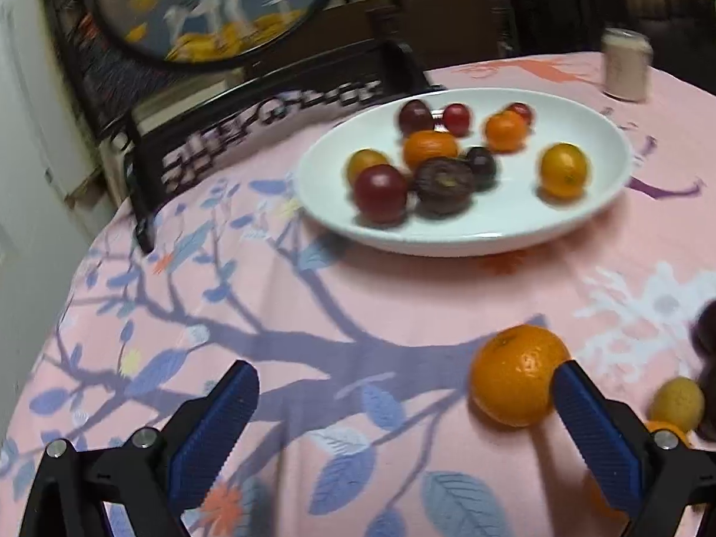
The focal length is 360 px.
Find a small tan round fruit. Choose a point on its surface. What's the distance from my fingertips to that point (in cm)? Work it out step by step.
Where the fingertips would meet: at (401, 353), depth ≈ 13.1 cm
Small tan round fruit: at (365, 158), depth ≈ 24.5 cm
Forward = object depth − fingertip depth = 24.5 − 13.1 = 11.4 cm
Right of the fingertips ≈ -2.6 cm
Down from the fingertips ≈ -10.5 cm
Straight-line distance = √(forward² + right² + down²) = √(11.4² + (-2.6)² + (-10.5)²) = 15.7 cm
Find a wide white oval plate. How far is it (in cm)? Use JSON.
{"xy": [509, 216], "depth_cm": 22.1}
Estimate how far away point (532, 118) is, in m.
0.295
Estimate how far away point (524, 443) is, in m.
0.126
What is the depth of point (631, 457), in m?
0.060
